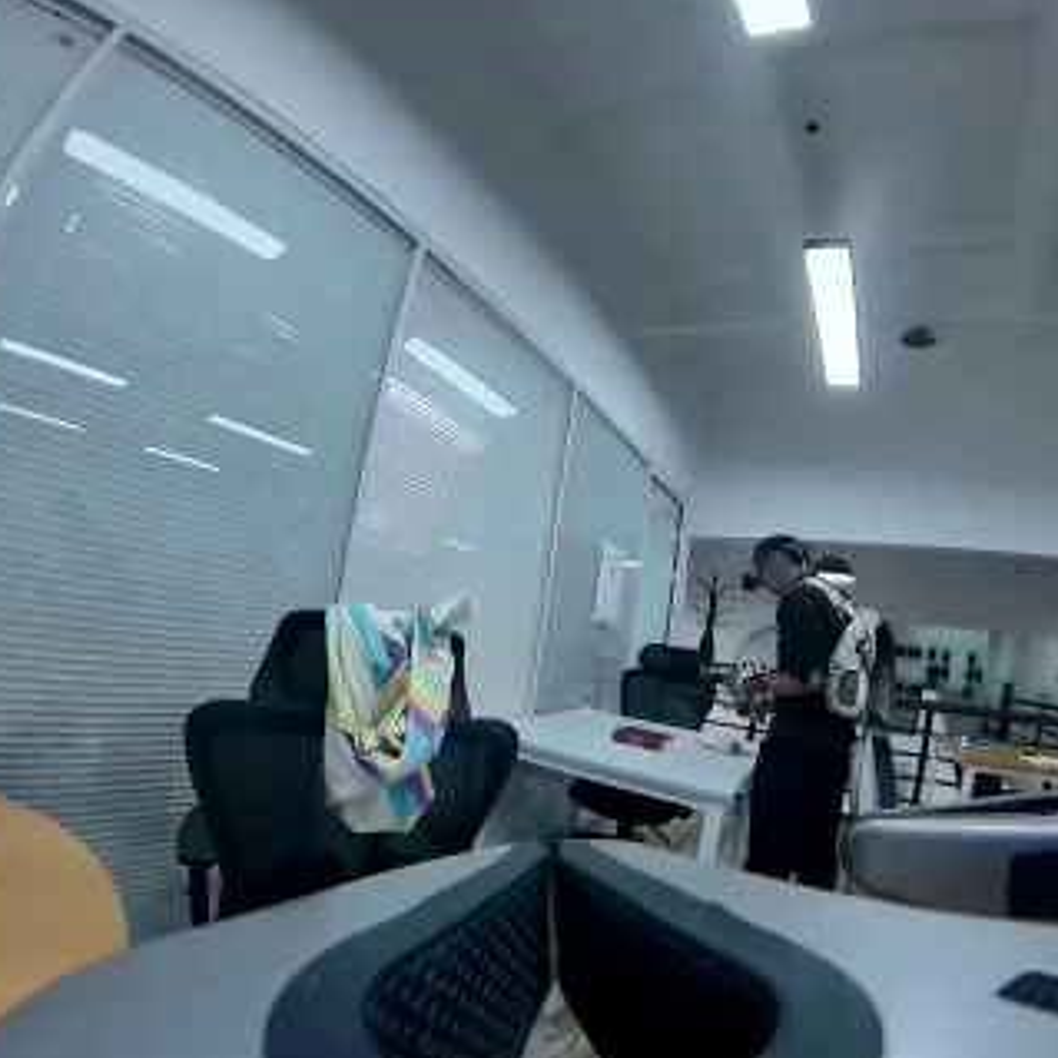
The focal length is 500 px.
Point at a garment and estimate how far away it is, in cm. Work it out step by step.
Pixel: (376, 701)
Edges: (327, 712), (450, 715)
Size in pixels = √((450 − 327)² + (715 − 712)²) = 123 px
Actual size ≈ 15.4 cm
Depth = focal length × actual size / size in pixels = 500 × 15.4 / 123 = 62.6 cm
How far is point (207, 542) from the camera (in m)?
0.992
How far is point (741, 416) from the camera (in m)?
3.517
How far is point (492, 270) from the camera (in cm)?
163.3
